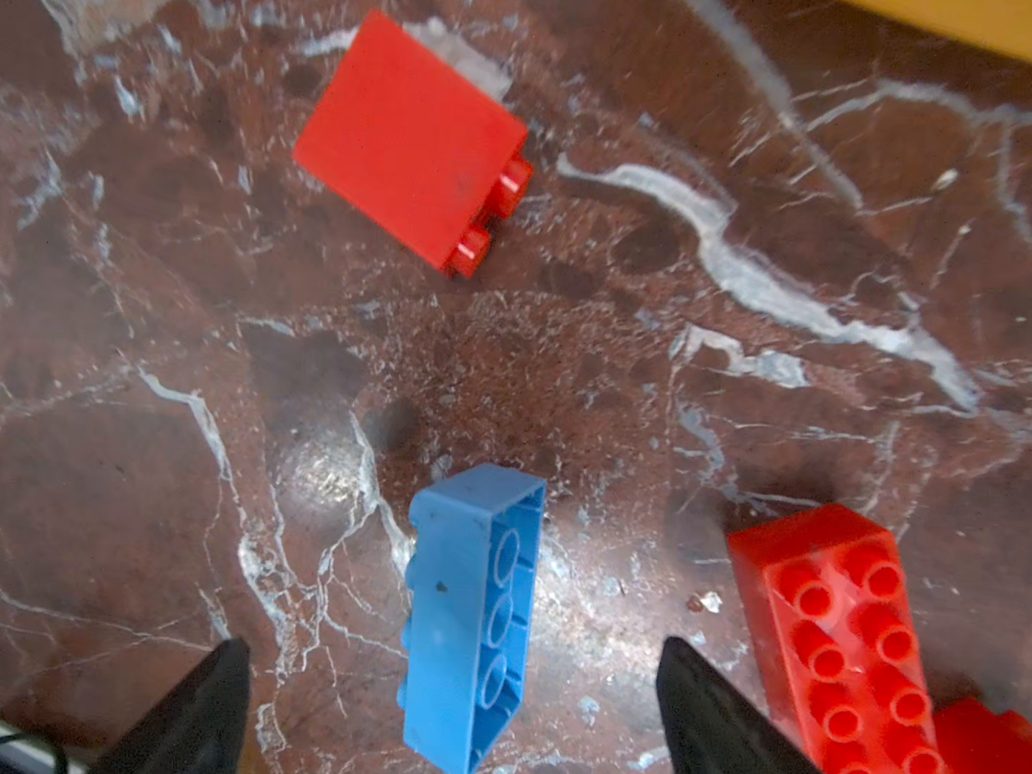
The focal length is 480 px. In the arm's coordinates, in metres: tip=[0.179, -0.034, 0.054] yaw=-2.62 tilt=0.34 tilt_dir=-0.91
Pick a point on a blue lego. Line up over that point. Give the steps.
Blue lego: pixel (470, 573)
Going straight down, the gripper lands at: (450, 614)
Error right in the picture ≈ 0.005 m
Error up in the picture ≈ 0.010 m
Picture right, in the arm's axes = (cos(yaw), sin(yaw)) = (cos(-2.62), sin(-2.62)) = (-0.867, -0.498)
Picture up, in the arm's axes = (-sin(yaw), cos(yaw)) = (0.498, -0.867)
Move = error right × picture right + error up × picture up = 0.005 × (-0.867, -0.498) + 0.010 × (0.498, -0.867) = (0.001, -0.011) m
Target = tip + move = (0.179, -0.034) + (0.001, -0.011) = (0.180, -0.045) m
Distance to move = √(0.001² + (-0.011)²) = 0.011 m
Lined up before the move (within 0.02 m)? 0.011 < 0.02, so yes
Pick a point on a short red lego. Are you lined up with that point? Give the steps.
Short red lego: pixel (407, 139)
Going straight down, the gripper lands at: (450, 614)
Error right in the picture ≈ -0.008 m
Error up in the picture ≈ 0.098 m
Picture right, in the arm's axes = (cos(yaw), sin(yaw)) = (cos(-2.62), sin(-2.62)) = (-0.867, -0.498)
Picture up, in the arm's axes = (-sin(yaw), cos(yaw)) = (0.498, -0.867)
Move = error right × picture right + error up × picture up = -0.008 × (-0.867, -0.498) + 0.098 × (0.498, -0.867) = (0.056, -0.081) m
Target = tip + move = (0.179, -0.034) + (0.056, -0.081) = (0.235, -0.115) m
Distance to move = √(0.056² + (-0.081)²) = 0.098 m
Lined up (within 0.02 m)? 0.098 ≥ 0.02, so no
